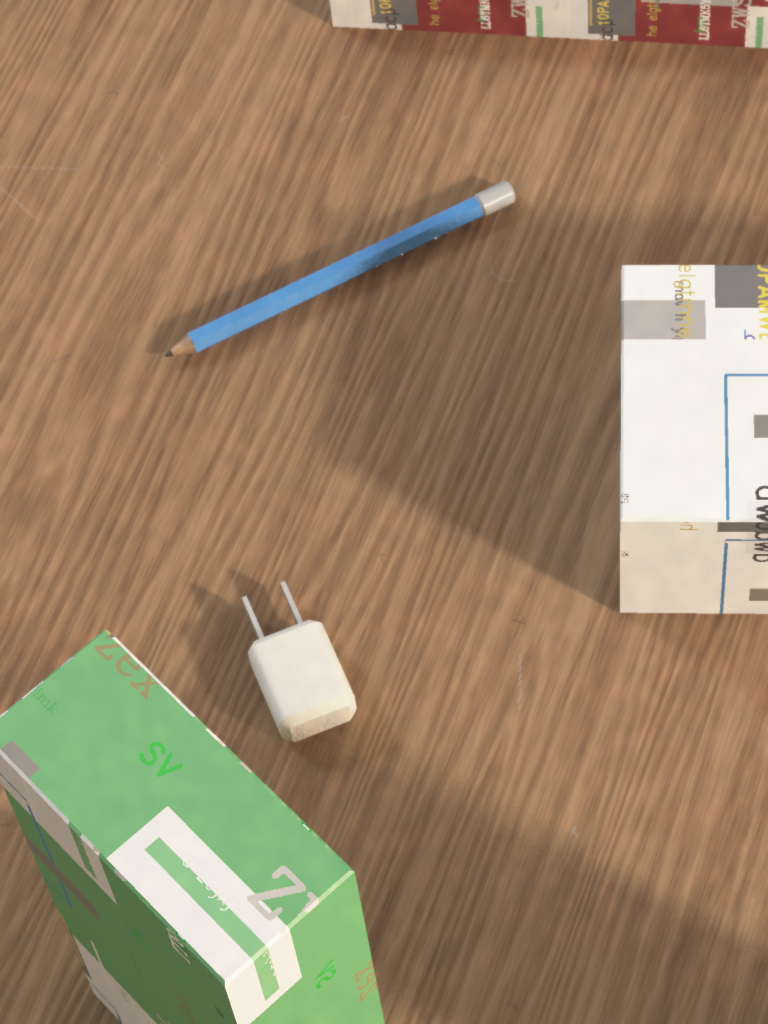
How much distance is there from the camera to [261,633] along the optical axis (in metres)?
0.867

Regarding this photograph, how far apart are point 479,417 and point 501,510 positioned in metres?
0.035

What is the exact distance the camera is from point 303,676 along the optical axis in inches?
33.62

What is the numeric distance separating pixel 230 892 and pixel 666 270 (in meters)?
0.298

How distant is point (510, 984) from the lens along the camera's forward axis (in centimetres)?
81.7

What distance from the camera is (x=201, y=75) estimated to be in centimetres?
99.2

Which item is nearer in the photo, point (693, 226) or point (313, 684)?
point (313, 684)

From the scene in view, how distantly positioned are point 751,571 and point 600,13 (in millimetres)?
231

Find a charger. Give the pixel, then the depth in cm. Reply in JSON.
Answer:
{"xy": [300, 676], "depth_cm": 85.4}

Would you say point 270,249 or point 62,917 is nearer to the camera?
point 62,917

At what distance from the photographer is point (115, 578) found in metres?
0.893

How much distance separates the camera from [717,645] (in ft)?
2.845

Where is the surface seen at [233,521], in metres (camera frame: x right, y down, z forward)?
(-0.048, 0.003, 0.901)

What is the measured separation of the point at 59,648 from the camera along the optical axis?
882 millimetres

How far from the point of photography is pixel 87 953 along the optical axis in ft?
2.550

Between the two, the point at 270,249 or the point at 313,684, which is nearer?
the point at 313,684

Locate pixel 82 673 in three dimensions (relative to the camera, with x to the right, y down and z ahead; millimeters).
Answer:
(-72, 38, 678)

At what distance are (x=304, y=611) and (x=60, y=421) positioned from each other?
0.356 feet
